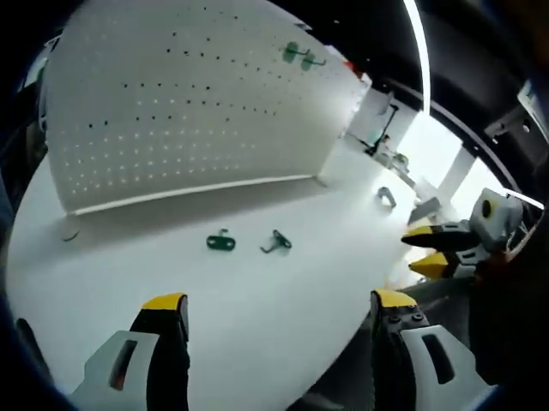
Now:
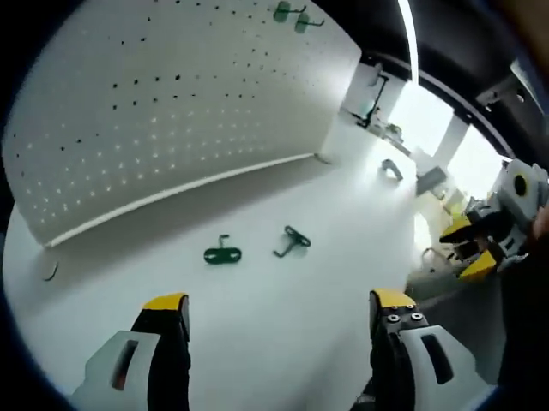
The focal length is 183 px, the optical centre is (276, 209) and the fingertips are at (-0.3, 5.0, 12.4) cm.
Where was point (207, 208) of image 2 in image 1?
[213, 207]
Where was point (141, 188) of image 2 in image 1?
[162, 183]
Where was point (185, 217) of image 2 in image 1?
[195, 212]
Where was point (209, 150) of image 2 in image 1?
[220, 160]
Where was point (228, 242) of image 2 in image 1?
[226, 235]
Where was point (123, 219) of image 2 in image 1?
[144, 205]
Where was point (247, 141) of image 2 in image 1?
[253, 157]
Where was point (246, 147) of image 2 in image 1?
[252, 162]
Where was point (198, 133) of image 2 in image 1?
[213, 145]
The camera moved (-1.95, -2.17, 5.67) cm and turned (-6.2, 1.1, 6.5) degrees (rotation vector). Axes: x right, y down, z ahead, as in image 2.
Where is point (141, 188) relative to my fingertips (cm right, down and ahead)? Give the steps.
In image 1: (162, 183)
Lens distortion: too large to triangulate
Estimated depth: about 21.0 cm
Right of the camera: about -19.5 cm
Down from the camera: about -3.0 cm
Offset = (right, down, depth) - fingertips = (-19.5, -3.0, 21.0) - (-0.3, 5.0, 12.4) = (-19.2, -8.0, 8.6) cm
Would closing now pinch that exact spot? no
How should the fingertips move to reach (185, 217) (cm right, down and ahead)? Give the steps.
In image 1: (195, 212)
Lens distortion: small
With the camera's turn undone = (195, 212) rotated by (6.2, -1.1, -6.5) degrees = (190, 202)
Parallax in y = 202 - 217 = -15 px
Pixels from centre = 202 - 209 = -7 px
Depth = (focal length * move down - pixels from centre * move ahead) / parallax = (183 * (-2.17) - (-7) * 5.67) / (-15) = (-397.11 - (-39.69)) / (-15) = -357.42 / (-15) = 23.8 cm
Right of the camera: about -13.0 cm
Down from the camera: about 1.2 cm
Offset = (right, down, depth) - fingertips = (-13.0, 1.2, 23.8) - (-0.3, 5.0, 12.4) = (-12.7, -3.8, 11.4) cm
Would closing now pinch that exact spot? no
